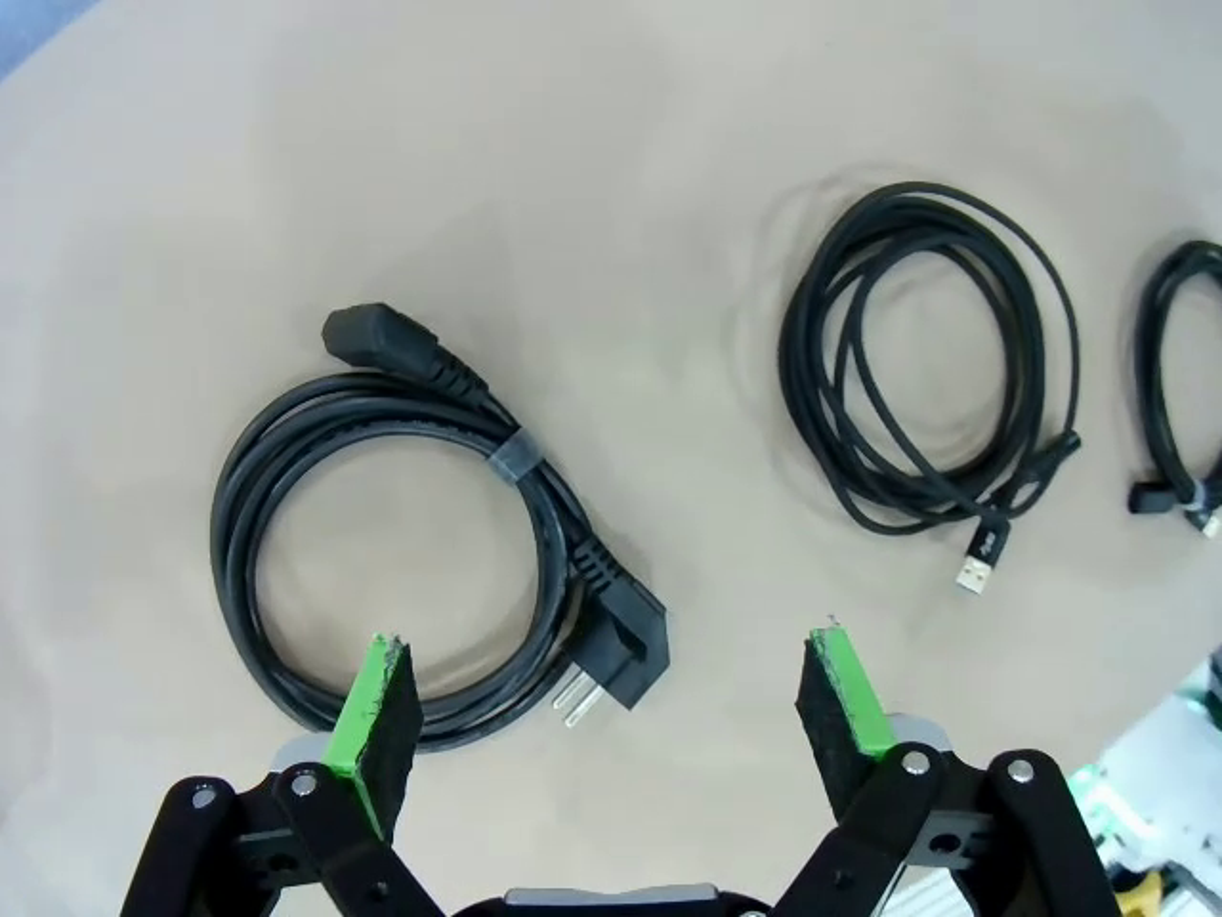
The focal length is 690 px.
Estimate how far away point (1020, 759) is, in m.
0.090
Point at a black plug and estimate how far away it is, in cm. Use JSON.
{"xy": [371, 335], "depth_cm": 20.2}
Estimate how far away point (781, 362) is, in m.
0.256
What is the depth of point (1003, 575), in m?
0.292
